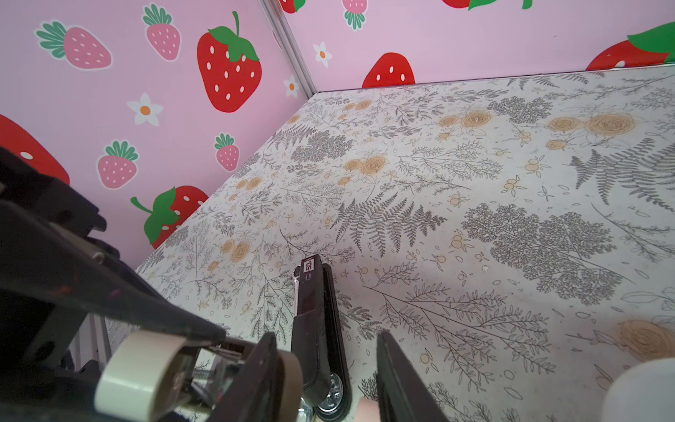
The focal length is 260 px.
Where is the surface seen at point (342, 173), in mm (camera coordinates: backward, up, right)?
(-462, 64, 8)

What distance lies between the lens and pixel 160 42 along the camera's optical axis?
20.68 inches

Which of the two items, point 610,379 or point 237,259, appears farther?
point 237,259

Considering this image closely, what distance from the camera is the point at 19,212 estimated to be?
0.250 ft

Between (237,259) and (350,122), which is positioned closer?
(237,259)

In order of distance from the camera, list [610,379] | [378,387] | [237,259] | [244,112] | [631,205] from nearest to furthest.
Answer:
[378,387] < [610,379] < [631,205] < [237,259] < [244,112]

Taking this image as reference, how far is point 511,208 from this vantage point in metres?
0.30

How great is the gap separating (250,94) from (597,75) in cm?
69.6

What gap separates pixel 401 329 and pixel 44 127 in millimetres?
663

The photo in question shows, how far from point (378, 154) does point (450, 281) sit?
0.25 metres

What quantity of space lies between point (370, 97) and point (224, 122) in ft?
1.25

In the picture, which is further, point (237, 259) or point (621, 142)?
point (237, 259)

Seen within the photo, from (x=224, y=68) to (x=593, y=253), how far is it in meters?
0.74

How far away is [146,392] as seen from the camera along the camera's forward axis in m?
0.07

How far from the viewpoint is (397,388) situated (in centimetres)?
7.1

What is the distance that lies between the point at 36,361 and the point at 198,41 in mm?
669

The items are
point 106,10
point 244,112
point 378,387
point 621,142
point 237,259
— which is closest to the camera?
point 378,387

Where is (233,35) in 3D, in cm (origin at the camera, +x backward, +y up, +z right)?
(-62.7, 41.5, -26.4)

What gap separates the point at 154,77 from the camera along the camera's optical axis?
53.2cm

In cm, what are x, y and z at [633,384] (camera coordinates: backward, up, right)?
(-14.0, -8.1, 14.8)

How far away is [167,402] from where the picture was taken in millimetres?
78

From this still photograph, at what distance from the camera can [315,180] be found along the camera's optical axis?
48.3cm

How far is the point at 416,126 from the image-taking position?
1.523 ft
